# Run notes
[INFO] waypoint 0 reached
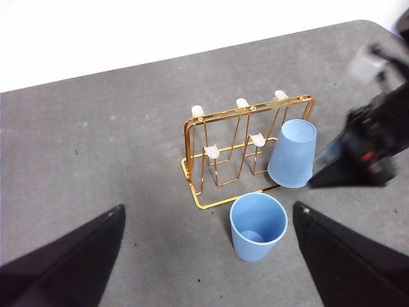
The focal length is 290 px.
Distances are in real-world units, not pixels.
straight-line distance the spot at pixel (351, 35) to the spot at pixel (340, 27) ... 58 millimeters
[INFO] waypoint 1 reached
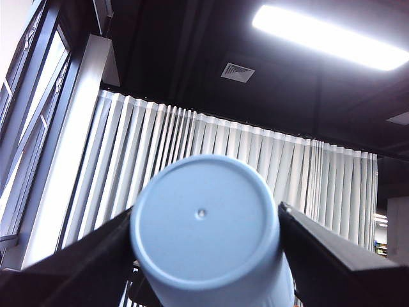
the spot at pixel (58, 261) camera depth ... 83 millimeters
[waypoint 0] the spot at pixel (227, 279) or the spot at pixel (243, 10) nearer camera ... the spot at pixel (227, 279)
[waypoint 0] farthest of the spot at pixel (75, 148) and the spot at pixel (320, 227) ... the spot at pixel (75, 148)
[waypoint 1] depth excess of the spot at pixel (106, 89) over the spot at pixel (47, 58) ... 690 millimeters
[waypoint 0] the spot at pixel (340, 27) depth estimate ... 1001 millimeters
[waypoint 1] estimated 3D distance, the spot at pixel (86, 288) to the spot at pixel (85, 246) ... 13 millimeters
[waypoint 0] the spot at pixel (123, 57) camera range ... 807 millimeters
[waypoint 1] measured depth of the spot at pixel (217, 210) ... 104 millimeters
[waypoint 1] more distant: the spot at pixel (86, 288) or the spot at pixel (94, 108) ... the spot at pixel (94, 108)
